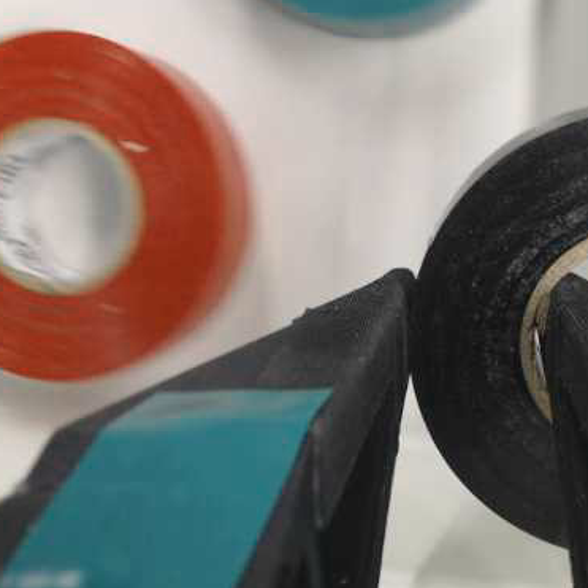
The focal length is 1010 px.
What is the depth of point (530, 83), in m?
0.22
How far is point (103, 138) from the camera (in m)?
0.21
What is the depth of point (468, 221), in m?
0.14
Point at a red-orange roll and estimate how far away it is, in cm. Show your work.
Position in the image: (38, 92)
Opposite edges: (100, 38), (100, 373)
Span in pixels = 373 − 38 = 335 px
Real span ≈ 7.0 cm
Depth = focal length × real span / span in pixels = 1010 × 7.0 / 335 = 21.1 cm
